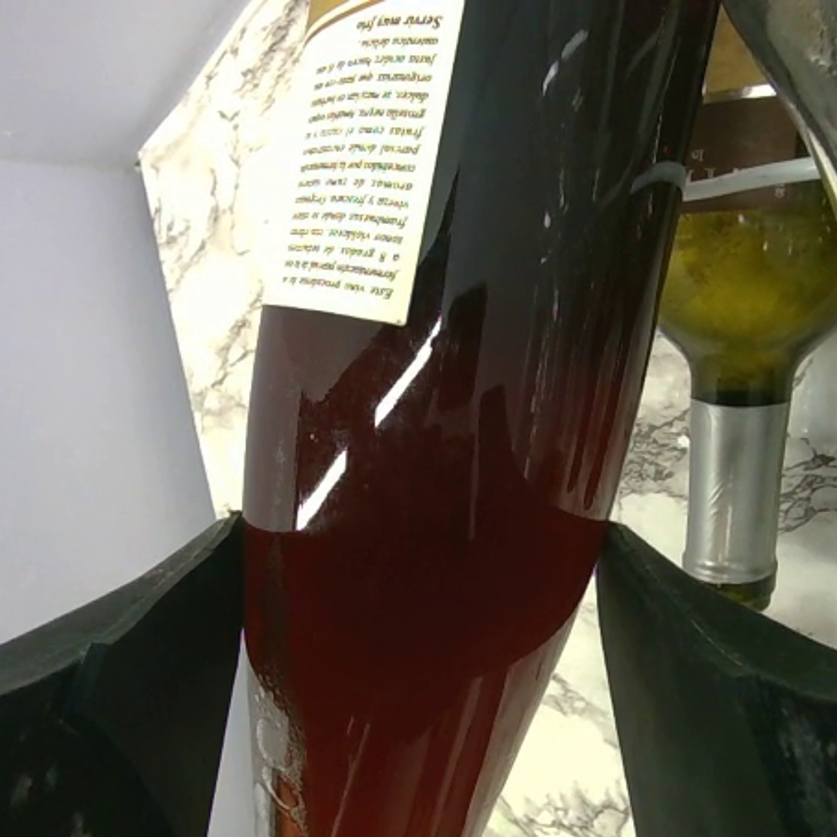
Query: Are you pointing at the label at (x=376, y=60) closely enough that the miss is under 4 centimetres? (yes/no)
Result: No
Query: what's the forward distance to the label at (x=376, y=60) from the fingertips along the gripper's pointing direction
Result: About 2.7 centimetres, forward only.
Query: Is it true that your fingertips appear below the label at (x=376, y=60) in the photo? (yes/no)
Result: Yes.
